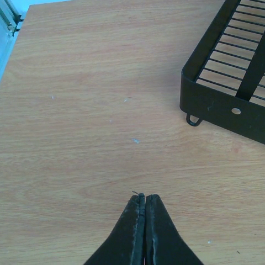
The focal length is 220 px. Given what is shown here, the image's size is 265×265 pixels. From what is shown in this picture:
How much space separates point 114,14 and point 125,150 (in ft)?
0.848

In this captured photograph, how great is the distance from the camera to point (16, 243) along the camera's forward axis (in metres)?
0.214

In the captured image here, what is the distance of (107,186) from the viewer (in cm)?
22.8

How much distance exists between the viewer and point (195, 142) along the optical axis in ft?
0.781

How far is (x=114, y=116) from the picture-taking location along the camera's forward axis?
26.9cm

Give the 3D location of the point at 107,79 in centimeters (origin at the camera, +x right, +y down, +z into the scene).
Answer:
(-3.4, -7.3, 30.0)

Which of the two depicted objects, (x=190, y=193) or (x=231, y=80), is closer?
(x=190, y=193)

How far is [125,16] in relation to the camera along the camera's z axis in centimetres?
36.4

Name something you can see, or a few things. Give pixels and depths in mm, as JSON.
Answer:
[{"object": "dish rack", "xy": [255, 124], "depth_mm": 187}]

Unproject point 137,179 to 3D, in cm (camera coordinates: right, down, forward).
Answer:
(0.6, 5.0, 22.7)

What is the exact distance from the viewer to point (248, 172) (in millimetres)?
214

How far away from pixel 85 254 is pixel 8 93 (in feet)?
0.785

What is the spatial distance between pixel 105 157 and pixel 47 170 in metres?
0.067

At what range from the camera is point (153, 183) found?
223 mm

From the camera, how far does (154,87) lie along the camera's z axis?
283 mm

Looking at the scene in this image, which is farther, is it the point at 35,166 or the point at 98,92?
the point at 98,92

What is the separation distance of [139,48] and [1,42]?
27.6 cm

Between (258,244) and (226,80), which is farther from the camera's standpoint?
(226,80)
